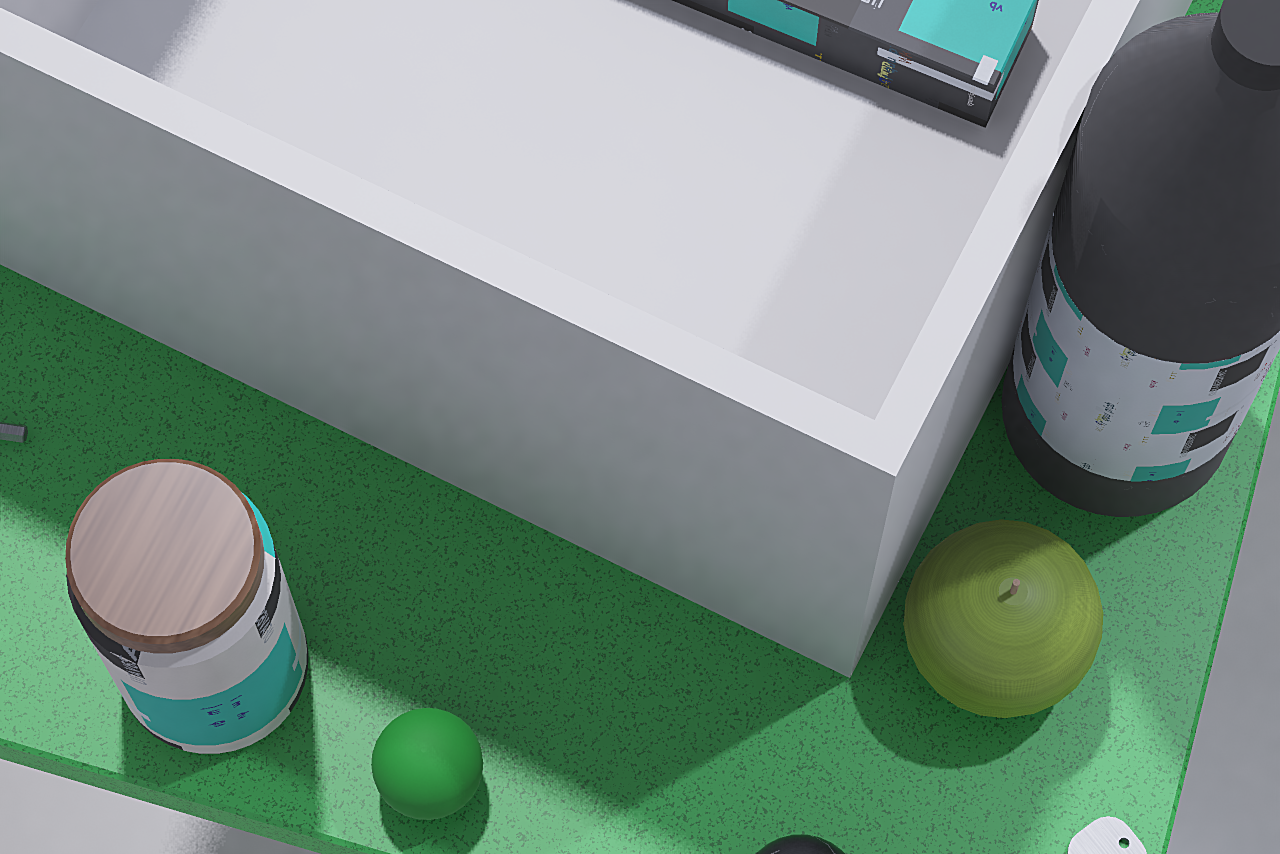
[request] Width of the ball at pixel (427, 763) greater than 24 mm? Reply YES or NO.
[reply] YES
[request] Planning a pinch grasp on the jar at pixel (187, 605): how wide is it?
[reply] 66 mm
[request] The ball at pixel (427, 763) from the jar at pixel (187, 605), distance?
[reply] 125 mm
